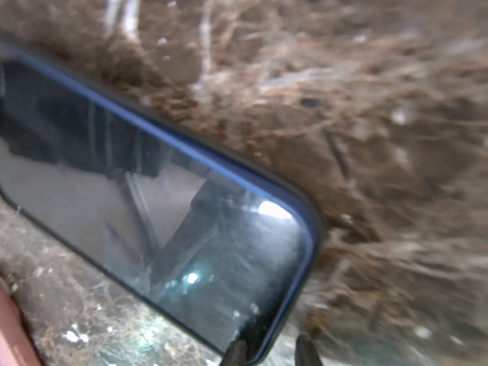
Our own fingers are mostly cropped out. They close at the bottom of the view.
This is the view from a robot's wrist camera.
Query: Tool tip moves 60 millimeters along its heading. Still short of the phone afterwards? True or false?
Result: false
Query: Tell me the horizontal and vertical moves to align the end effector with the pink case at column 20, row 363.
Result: 168 millimeters to the left; 79 millimeters down
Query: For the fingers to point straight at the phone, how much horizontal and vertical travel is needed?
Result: 73 millimeters to the left; 62 millimeters up
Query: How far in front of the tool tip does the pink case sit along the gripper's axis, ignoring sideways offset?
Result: approximately 49 millimeters
